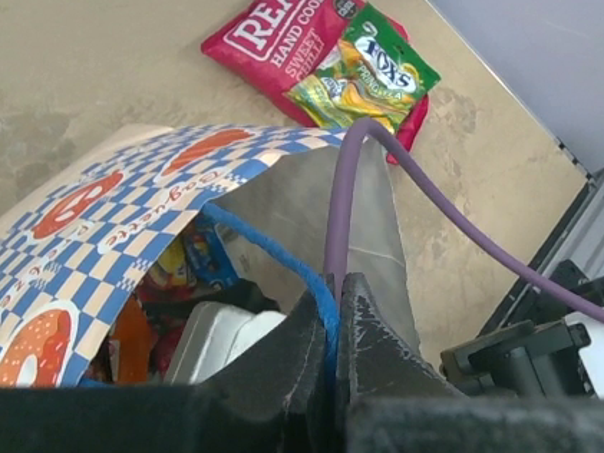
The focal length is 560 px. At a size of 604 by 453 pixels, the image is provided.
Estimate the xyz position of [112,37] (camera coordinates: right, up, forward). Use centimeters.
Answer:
(-19.0, 19.1, 57.6)

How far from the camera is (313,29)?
1.928 feet

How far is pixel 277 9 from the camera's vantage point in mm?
586

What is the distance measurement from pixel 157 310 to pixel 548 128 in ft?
2.02

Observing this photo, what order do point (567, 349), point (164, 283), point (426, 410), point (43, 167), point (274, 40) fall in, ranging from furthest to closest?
point (274, 40), point (43, 167), point (164, 283), point (567, 349), point (426, 410)

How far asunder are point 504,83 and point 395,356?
0.75 m

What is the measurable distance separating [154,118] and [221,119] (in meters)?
0.07

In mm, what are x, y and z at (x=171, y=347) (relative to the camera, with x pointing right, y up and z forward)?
(-99, -93, 453)

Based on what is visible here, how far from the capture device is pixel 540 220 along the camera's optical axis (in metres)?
0.69

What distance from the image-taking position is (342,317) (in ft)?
0.36

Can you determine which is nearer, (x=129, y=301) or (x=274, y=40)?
(x=129, y=301)

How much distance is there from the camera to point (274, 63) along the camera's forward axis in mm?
574

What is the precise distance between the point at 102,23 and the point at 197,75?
10.4cm

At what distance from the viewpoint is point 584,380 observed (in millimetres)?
281

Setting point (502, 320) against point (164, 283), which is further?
point (502, 320)

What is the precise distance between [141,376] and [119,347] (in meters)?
0.03

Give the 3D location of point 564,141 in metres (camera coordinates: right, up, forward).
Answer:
(0.388, 0.126, 0.779)

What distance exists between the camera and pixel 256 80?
1.909 feet

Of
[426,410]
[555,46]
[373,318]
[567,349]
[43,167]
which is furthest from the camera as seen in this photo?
[555,46]

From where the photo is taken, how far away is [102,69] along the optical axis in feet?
1.84

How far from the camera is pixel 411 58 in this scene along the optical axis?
62.2 centimetres

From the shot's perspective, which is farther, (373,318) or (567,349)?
(567,349)

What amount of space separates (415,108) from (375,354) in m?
0.56
